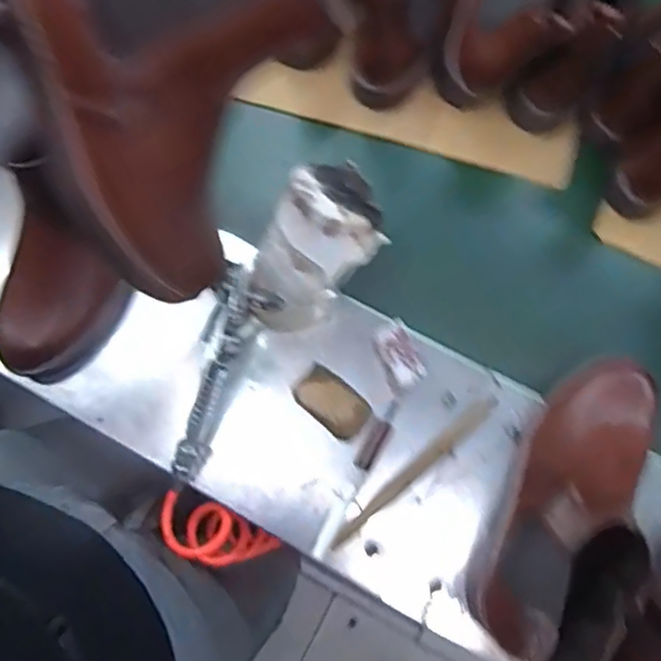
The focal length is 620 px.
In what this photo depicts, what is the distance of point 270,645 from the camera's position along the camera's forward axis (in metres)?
1.28

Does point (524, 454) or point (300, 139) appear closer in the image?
point (524, 454)

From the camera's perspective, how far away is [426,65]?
2.229ft

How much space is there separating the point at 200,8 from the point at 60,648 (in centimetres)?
36.8

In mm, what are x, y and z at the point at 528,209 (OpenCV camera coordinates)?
(253, -154, 793)

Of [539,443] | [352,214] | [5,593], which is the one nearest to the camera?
[5,593]

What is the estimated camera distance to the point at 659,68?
0.56 metres

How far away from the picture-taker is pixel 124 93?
0.32m

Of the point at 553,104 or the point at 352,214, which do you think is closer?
the point at 352,214

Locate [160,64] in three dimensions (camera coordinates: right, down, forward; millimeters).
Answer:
(-85, -133, 311)

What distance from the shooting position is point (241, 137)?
71.9 cm

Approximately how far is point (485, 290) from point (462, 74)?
317 mm

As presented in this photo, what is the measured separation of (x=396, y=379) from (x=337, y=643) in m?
0.95

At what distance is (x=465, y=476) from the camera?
57.5cm

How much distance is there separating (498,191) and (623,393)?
0.34m

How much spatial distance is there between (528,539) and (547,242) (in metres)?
0.44

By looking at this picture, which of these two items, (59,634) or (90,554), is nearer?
(59,634)

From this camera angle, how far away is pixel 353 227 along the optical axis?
50.2cm

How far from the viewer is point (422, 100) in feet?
2.27

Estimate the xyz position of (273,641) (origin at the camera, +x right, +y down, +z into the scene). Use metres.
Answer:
(-0.119, 0.643, 1.289)

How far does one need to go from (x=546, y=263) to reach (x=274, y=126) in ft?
1.28

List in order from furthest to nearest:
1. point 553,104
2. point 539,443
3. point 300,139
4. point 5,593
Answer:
point 300,139, point 553,104, point 539,443, point 5,593

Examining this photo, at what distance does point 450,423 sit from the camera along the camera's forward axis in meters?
0.59
